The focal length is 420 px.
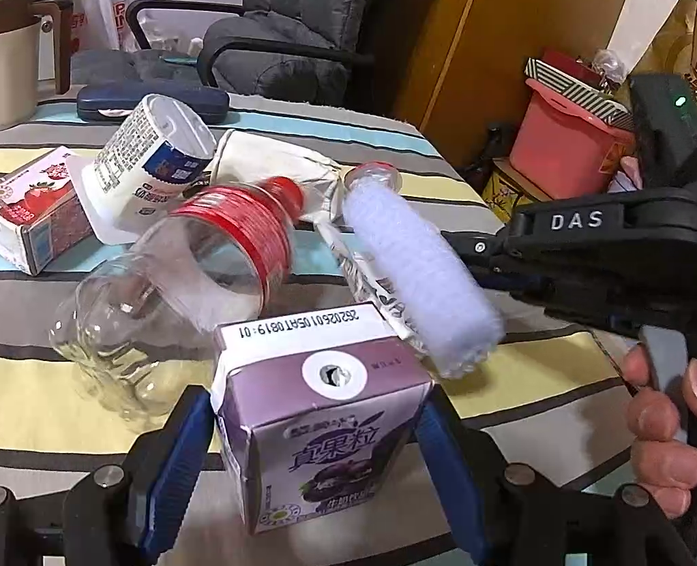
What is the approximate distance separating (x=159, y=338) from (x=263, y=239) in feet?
0.195

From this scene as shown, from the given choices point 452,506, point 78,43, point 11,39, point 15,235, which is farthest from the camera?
point 78,43

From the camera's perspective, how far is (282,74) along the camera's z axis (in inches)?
21.32

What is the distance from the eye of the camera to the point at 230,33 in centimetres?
64.9

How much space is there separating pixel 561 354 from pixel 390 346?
0.200 metres

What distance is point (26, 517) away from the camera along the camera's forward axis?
0.187 feet

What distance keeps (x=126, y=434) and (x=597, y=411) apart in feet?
0.862

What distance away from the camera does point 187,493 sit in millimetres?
85

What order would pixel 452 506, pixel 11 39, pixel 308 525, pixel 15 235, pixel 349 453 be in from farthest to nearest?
pixel 11 39 → pixel 15 235 → pixel 308 525 → pixel 349 453 → pixel 452 506

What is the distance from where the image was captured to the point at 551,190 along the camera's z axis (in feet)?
2.631

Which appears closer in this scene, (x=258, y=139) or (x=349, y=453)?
(x=349, y=453)

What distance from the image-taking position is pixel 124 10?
2.615ft

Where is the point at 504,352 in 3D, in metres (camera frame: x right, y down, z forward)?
(0.096, 0.042, 0.242)

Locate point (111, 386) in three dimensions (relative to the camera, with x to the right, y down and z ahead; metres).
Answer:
(-0.083, 0.037, 0.127)

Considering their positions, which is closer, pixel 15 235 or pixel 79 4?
pixel 15 235

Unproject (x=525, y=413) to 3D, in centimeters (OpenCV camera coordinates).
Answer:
(9.9, 7.1, 20.9)

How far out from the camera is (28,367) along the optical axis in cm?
14.0

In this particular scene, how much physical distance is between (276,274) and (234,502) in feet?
0.308

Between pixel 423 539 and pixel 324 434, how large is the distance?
8.5cm

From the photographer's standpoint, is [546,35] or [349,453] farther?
[546,35]

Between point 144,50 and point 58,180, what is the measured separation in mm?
692

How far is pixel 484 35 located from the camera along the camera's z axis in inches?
25.37

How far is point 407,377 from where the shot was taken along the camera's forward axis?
0.348 feet
